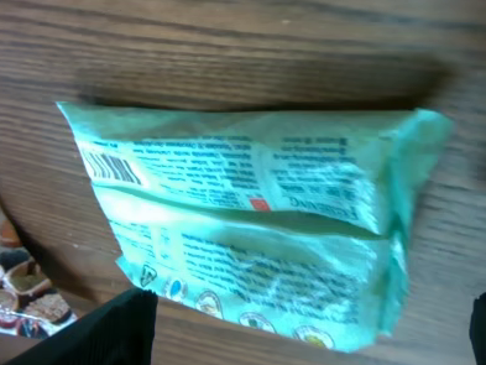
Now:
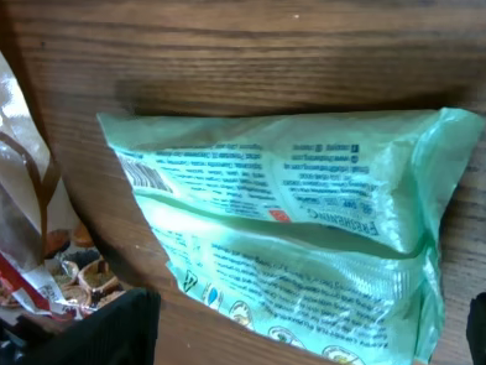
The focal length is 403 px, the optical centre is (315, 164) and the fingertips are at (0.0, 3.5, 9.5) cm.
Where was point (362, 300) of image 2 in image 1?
[338, 279]
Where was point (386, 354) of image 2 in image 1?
[355, 329]
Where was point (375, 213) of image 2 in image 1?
[357, 199]
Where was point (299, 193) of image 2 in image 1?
[286, 182]
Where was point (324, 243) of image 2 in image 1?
[304, 228]
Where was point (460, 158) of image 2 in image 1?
[431, 152]
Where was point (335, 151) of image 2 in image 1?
[325, 143]
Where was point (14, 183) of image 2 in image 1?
out of view
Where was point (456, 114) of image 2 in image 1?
[430, 115]
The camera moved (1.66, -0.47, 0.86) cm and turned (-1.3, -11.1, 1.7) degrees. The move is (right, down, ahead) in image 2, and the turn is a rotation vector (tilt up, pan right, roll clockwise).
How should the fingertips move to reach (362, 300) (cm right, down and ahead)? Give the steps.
In image 1: (338, 279)
Lens distortion: small
With the camera's turn undone = (338, 279) rotated by (1.3, 11.1, -1.7) degrees = (421, 271)
Parallax in x = 421 - 362 = 59 px
Pixels from centre = 421 - 315 = 106 px
Depth = (focal length * move right - pixels from centre * move ahead) / parallax = (403 * 1.66 - 106 * 0.86) / 59 = (668.98 - 91.16) / 59 = 577.82 / 59 = 9.8 cm
Right of the camera = (x - centre x) * depth / focal length = (362 - 315) * 9.8 / 403 = 1.1 cm
Down from the camera = (y - centre y) * depth / focal length = (300 - 164) * 9.8 / 403 = 3.3 cm
From the fingertips = (right, down, depth) - fingertips = (1.1, 3.3, 9.8) - (0.0, 3.5, 9.5) = (1.1, -0.2, 0.3) cm
Between the fingers? yes
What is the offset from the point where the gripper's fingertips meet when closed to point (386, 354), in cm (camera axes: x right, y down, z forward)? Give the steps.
In image 1: (355, 329)
Lens distortion: small
With the camera's turn undone = (355, 329) rotated by (1.3, 11.1, -1.7) degrees = (441, 322)
Parallax in x = 441 - 386 = 55 px
Pixels from centre = 441 - 315 = 126 px
Depth = (focal length * move right - pixels from centre * move ahead) / parallax = (403 * 1.66 - 126 * 0.86) / 55 = (668.98 - 108.36) / 55 = 560.62 / 55 = 10.2 cm
Right of the camera = (x - centre x) * depth / focal length = (386 - 315) * 10.2 / 403 = 1.8 cm
Down from the camera = (y - centre y) * depth / focal length = (354 - 164) * 10.2 / 403 = 4.8 cm
From the fingertips = (right, down, depth) - fingertips = (1.8, 4.8, 10.2) - (0.0, 3.5, 9.5) = (1.8, 1.3, 0.7) cm
Between the fingers? maybe
